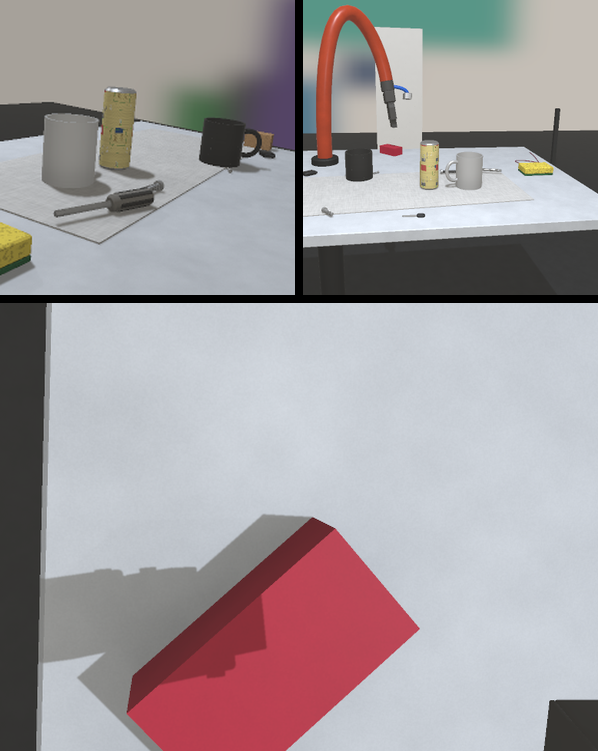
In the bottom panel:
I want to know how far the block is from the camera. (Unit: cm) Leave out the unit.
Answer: 18.3
